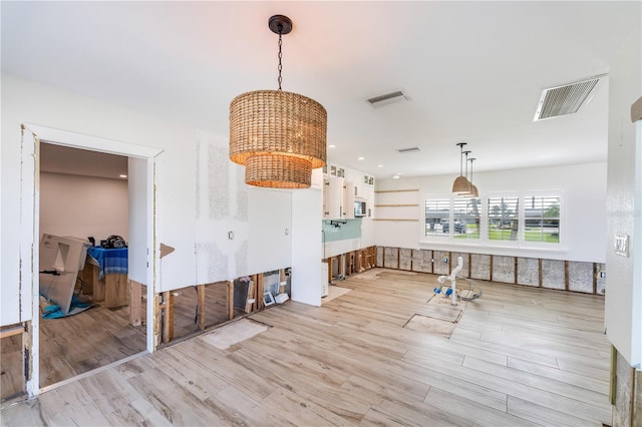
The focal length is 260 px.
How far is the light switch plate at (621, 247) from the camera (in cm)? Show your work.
Endpoints: (622, 235), (622, 256)
Real size ≈ 13.1 cm
Size in pixels = 256 - 235 = 21 px
Depth = focal length × real size / size in pixels = 260 × 13.1 / 21 = 162.2 cm
